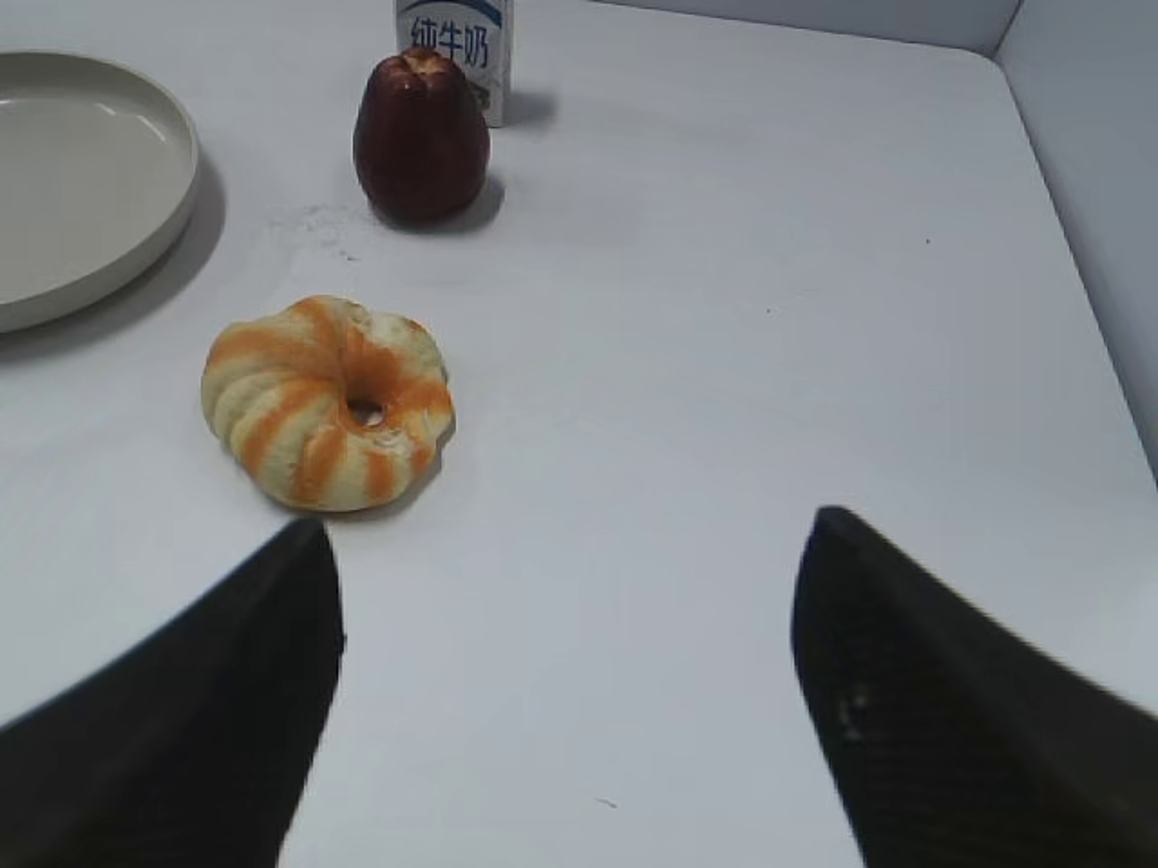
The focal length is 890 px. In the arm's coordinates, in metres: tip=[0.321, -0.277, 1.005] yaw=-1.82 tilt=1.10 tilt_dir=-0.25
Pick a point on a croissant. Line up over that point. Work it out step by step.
Croissant: pixel (328, 400)
Spot straight below the gripper: below the image
Error right in the image ≈ -0.099 m
Error up in the image ≈ 0.181 m
Image right, in the arm's axes = (cos(yaw), sin(yaw)) = (cos(-1.82), sin(-1.82)) = (-0.247, -0.969)
Image up, in the arm's axes = (-sin(yaw), cos(yaw)) = (0.969, -0.247)
Move = error right × image right + error up × image up = -0.099 × (-0.247, -0.969) + 0.181 × (0.969, -0.247) = (0.200, 0.051) m
Goal = tip + move = (0.321, -0.277) + (0.200, 0.051) = (0.521, -0.226) m
Distance to move = √(0.200² + 0.051²) = 0.206 m
Lined up before the move (within 0.02 m)? 0.206 ≥ 0.02, so no
